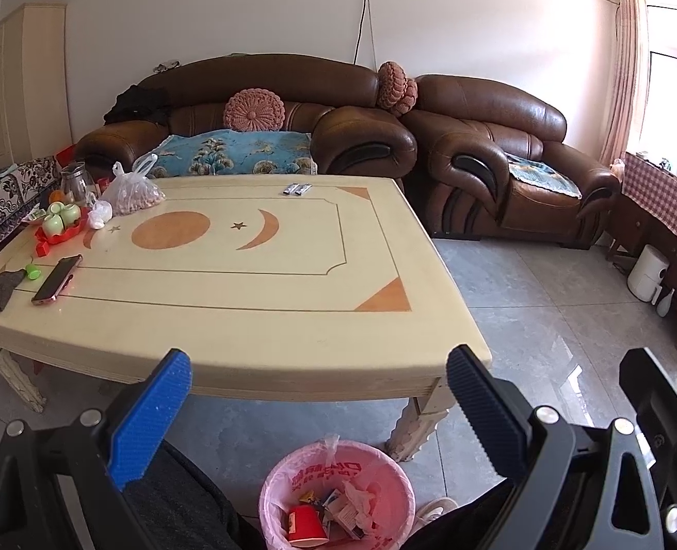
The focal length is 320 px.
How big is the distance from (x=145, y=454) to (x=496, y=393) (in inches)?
4.24

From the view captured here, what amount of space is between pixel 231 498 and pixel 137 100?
2.099 m

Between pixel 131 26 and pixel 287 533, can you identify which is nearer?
pixel 287 533

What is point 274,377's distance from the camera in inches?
16.81

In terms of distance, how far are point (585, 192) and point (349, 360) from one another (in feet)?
6.507

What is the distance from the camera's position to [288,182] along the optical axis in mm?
973

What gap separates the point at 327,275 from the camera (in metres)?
0.600

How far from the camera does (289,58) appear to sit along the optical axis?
165.6 centimetres

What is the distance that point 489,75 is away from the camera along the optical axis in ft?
6.068

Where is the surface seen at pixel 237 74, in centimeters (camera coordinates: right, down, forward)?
(-61.8, -124.9, 161.8)

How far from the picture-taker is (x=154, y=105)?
60.57 inches

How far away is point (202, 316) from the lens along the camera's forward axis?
48.5 cm

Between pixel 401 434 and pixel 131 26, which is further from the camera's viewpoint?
pixel 131 26

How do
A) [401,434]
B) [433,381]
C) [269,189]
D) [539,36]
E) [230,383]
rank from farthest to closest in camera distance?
[539,36] > [269,189] > [401,434] > [433,381] > [230,383]

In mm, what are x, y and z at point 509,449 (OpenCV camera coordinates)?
(49, 50, 71)

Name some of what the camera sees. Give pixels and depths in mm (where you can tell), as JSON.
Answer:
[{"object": "phone", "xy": [57, 279], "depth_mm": 477}, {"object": "glass pot", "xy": [77, 181]}, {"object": "red paper cup", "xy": [307, 526], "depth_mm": 478}, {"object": "pink-lined trash bin", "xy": [391, 491], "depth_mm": 484}, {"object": "cream coffee table", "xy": [270, 334], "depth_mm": 471}]

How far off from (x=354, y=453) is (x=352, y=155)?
1.229m

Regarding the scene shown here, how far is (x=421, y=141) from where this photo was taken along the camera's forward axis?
1.534 metres
